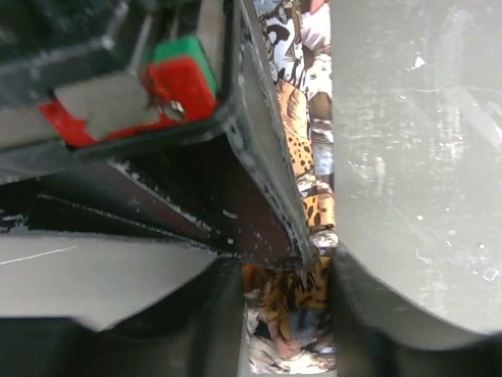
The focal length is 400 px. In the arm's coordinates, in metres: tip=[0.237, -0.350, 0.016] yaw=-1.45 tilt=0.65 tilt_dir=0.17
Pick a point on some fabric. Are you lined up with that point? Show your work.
Fabric: at (289, 331)
Where the gripper would land if lowered straight down: (286, 251)
Offset right in the image: about 0.002 m
Offset up in the image: about -0.017 m
Image right, in the arm's axes = (cos(yaw), sin(yaw)) = (cos(-1.45), sin(-1.45)) = (0.121, -0.993)
Image up, in the arm's axes = (-sin(yaw), cos(yaw)) = (0.993, 0.121)
Move = offset right * image right + offset up * image up = 0.002 * (0.121, -0.993) + (-0.017) * (0.993, 0.121) = (-0.017, -0.004) m
Target = tip + move = (0.237, -0.350) + (-0.017, -0.004) = (0.220, -0.354) m
Length of the move = sqrt((-0.017)^2 + (-0.004)^2) = 0.017 m
Lined up (within 0.02 m)? 0.017 < 0.02, so yes
